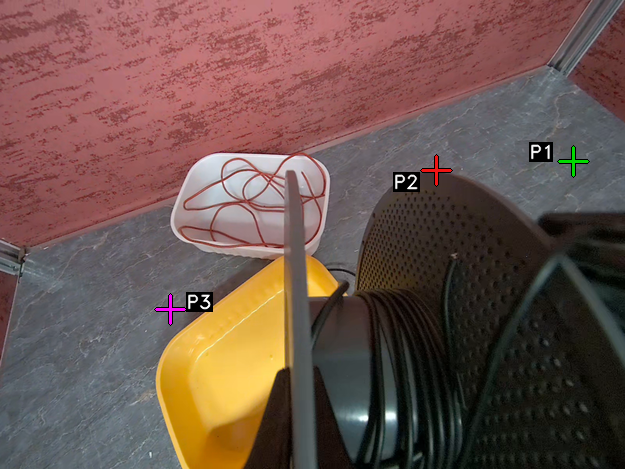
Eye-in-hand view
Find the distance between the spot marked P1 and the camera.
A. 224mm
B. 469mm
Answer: B
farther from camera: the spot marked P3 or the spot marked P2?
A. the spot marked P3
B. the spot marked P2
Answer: B
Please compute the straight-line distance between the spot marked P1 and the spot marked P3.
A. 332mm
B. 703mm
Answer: B
